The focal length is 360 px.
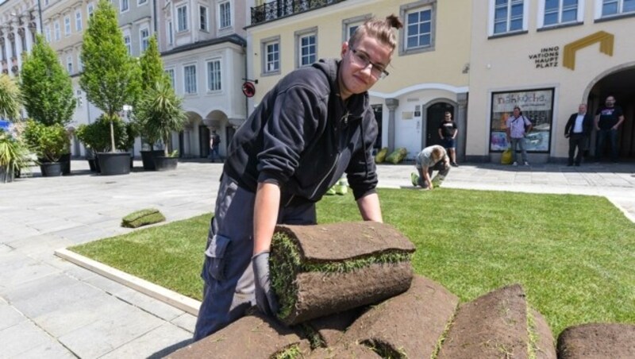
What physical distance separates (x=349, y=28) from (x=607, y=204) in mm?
13417

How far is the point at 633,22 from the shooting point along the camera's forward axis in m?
11.1

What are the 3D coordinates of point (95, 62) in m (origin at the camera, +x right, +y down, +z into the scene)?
(-8.46, -4.46, 13.73)

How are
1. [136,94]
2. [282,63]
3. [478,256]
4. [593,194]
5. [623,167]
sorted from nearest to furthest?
1. [478,256]
2. [593,194]
3. [623,167]
4. [136,94]
5. [282,63]

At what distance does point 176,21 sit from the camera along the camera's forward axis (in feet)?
75.5

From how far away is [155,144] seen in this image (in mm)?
16047

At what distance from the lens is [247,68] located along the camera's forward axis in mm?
20469

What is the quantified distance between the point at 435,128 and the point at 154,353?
14.6 m

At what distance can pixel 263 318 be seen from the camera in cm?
119

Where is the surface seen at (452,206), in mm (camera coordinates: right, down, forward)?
(2258, 444, 6008)

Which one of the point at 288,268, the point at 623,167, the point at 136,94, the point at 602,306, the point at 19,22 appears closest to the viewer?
the point at 288,268

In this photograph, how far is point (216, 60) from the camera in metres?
20.6

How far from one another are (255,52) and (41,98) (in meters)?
10.1

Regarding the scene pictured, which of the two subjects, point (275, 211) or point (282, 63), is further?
point (282, 63)

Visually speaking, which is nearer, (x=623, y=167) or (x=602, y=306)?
(x=602, y=306)

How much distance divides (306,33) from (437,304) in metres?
18.4

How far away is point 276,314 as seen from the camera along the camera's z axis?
3.83ft

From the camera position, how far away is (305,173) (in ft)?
4.91

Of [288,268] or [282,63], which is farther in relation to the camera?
[282,63]

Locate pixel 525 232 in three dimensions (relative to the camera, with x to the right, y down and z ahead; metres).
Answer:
(2.51, 0.64, 4.36)

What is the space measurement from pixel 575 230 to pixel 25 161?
16.5 m

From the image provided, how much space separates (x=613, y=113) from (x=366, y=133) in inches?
542

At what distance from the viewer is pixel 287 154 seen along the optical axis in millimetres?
1239
